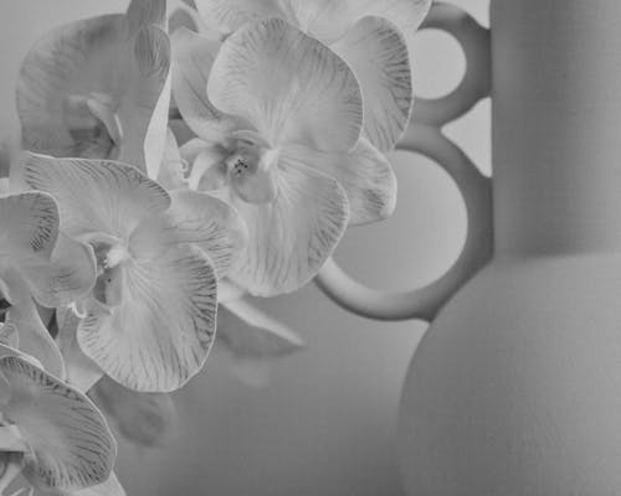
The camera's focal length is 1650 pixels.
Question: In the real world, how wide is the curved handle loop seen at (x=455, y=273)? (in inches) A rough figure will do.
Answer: 3 inches.

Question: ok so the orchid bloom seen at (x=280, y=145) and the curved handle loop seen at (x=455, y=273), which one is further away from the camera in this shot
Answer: The curved handle loop.

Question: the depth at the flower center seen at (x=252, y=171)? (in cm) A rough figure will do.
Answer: 60 centimetres.

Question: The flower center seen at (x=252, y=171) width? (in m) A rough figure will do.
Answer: 0.02 metres.

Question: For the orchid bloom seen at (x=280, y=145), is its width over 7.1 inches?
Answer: Nope.

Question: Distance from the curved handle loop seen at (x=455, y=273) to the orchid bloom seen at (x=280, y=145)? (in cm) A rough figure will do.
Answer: 13 centimetres.

